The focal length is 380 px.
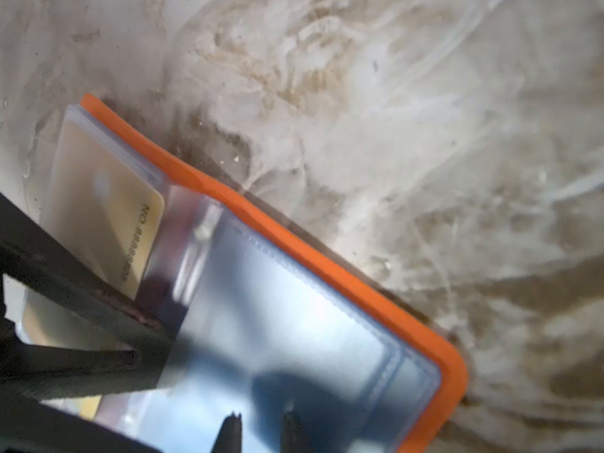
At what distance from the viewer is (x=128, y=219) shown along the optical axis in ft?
0.354

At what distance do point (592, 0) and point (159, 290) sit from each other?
0.377 feet

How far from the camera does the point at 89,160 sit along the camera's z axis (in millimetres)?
115

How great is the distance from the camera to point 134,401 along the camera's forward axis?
0.409 ft

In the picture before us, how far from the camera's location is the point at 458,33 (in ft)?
0.259

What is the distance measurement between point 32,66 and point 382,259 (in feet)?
0.555

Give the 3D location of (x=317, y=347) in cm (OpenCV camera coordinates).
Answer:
(0.3, 2.8, 9.3)

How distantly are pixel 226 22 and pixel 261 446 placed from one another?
11.1cm

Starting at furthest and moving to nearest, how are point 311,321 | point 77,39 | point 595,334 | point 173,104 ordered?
point 77,39
point 173,104
point 311,321
point 595,334

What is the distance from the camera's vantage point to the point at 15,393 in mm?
65

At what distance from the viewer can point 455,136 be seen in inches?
3.16

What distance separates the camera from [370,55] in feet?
0.285

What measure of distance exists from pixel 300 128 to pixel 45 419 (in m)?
0.080

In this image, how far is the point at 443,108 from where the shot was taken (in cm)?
8.1

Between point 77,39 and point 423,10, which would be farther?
point 77,39

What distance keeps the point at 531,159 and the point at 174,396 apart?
0.111 metres

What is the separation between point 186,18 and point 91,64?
0.050 meters

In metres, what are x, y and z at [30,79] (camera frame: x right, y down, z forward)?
(-0.121, -0.062, 0.155)

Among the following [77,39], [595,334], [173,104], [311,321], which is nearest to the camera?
[595,334]

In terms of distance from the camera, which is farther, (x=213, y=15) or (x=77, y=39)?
(x=77, y=39)

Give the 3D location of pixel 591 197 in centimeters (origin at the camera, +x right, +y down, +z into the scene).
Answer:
(5.0, -0.5, 7.2)

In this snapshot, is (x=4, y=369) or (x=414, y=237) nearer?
(x=414, y=237)

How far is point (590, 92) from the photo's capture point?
7.1cm
